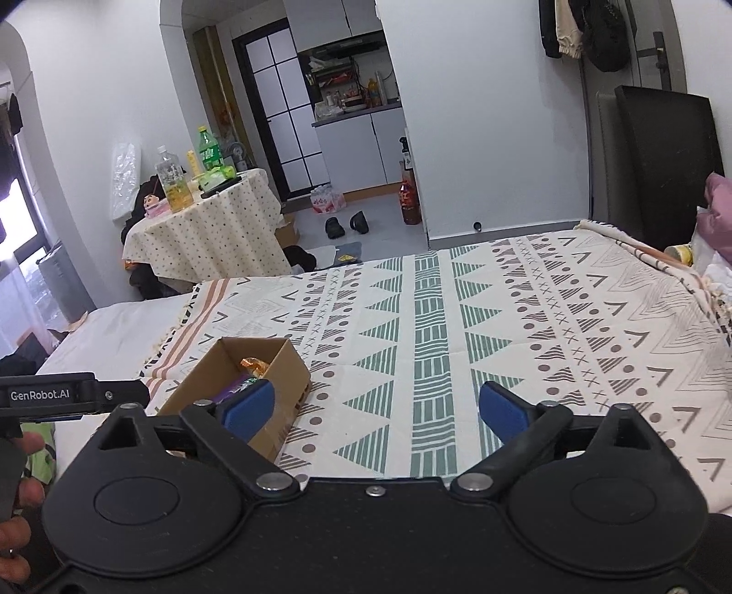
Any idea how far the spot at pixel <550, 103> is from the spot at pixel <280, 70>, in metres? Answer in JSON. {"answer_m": 2.623}
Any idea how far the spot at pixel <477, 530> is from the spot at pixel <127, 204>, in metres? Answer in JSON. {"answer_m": 2.056}
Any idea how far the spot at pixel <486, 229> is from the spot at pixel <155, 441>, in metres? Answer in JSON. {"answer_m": 1.831}
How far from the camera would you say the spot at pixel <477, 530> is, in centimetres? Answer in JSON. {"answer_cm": 4.4}
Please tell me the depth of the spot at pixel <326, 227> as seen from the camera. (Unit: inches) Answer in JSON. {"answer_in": 90.2}
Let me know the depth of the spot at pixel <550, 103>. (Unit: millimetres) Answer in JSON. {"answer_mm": 1287}
